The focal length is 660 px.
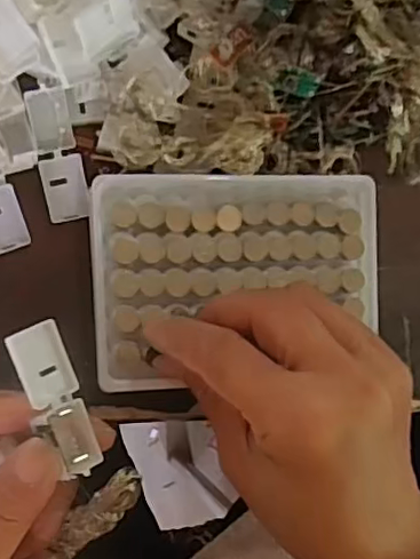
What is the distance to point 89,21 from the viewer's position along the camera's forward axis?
280 mm

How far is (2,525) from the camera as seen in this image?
0.687ft

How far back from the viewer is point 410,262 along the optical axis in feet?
1.134

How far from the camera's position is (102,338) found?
0.292 m

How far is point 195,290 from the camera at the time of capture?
11.70 inches

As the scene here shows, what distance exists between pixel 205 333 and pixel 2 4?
150mm

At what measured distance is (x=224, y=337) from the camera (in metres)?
0.244

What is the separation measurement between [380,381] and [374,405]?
0.037 ft

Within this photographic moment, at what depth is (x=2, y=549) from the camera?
20.8 centimetres

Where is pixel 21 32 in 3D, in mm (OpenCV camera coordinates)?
(-77, -94, 280)

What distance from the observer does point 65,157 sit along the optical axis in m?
0.304

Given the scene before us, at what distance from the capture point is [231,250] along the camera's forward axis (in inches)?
11.93

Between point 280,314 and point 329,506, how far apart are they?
73 millimetres

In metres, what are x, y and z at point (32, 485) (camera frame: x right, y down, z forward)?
(-0.061, 0.072, 0.214)

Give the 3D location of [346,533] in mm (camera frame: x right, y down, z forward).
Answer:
(51, 95, 237)
